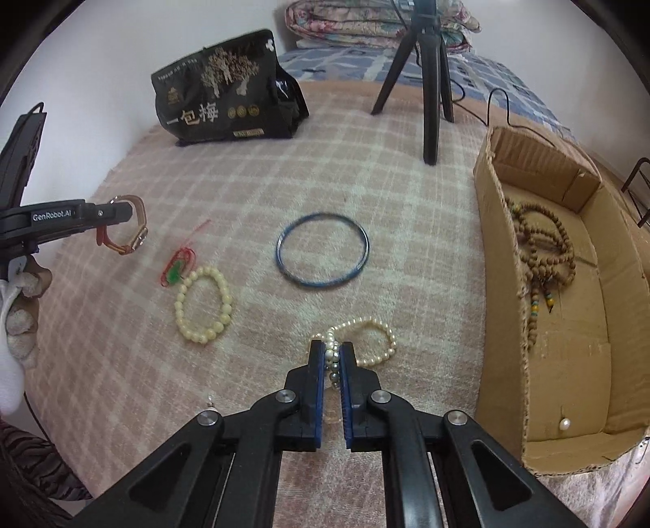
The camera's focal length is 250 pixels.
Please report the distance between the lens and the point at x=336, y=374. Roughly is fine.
11 centimetres
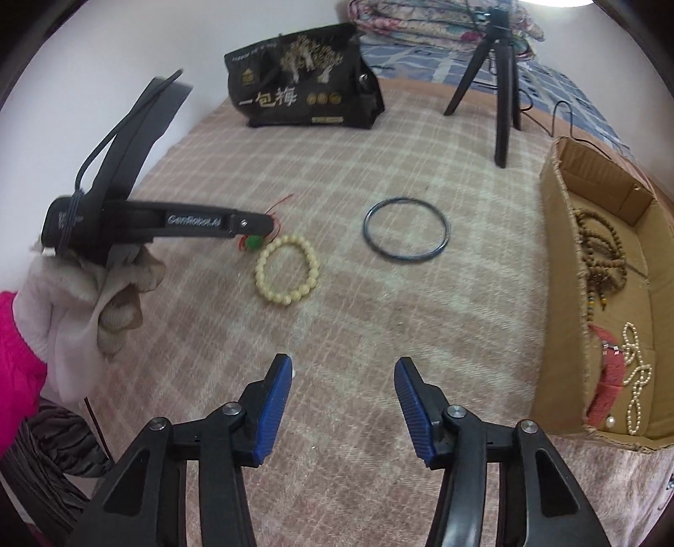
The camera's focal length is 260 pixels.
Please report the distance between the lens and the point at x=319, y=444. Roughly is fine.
14 centimetres
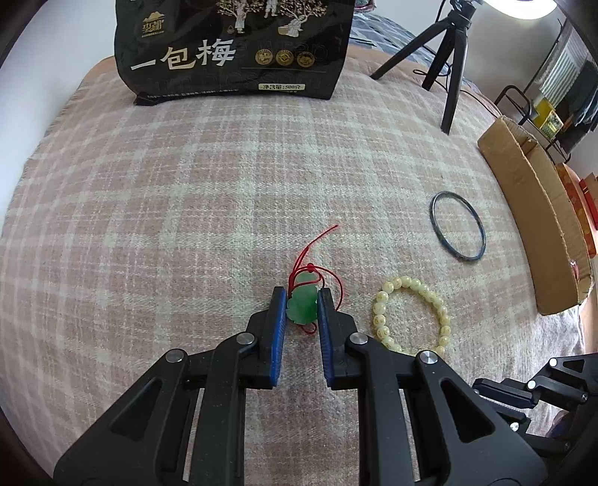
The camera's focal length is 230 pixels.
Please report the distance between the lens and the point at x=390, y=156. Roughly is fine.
19 centimetres
